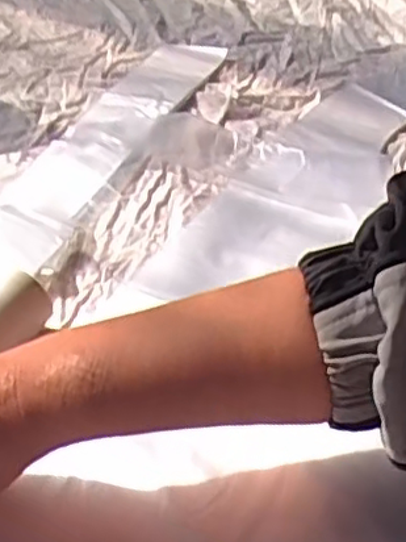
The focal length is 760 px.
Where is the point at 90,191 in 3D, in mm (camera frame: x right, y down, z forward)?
(-77, -53, 532)

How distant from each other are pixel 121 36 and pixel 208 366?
489 mm

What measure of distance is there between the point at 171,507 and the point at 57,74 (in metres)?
0.425

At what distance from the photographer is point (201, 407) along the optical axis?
307mm

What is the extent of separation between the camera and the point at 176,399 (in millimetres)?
303

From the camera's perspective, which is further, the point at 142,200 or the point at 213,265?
the point at 142,200

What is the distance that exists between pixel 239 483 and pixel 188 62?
41.3 centimetres

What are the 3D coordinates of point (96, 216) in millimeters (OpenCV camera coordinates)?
(-70, -35, 516)

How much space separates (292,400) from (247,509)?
74 mm

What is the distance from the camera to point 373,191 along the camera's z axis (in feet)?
1.627

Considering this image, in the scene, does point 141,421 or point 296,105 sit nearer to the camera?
point 141,421

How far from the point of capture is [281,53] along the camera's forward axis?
0.669 metres

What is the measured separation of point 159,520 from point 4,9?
1.871 ft

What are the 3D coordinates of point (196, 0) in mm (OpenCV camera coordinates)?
(-5, -253, 759)

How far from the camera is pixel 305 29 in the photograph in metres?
0.704

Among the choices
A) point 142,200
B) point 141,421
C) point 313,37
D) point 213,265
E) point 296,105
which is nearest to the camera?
point 141,421

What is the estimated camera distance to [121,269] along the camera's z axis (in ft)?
1.571

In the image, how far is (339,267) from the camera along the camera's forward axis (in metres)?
0.299

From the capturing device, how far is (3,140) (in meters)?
0.591

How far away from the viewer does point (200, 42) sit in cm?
69.1

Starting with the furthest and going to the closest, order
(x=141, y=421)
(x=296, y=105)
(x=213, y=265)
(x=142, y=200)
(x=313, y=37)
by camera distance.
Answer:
(x=313, y=37) → (x=296, y=105) → (x=142, y=200) → (x=213, y=265) → (x=141, y=421)

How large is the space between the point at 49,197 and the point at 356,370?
298 mm
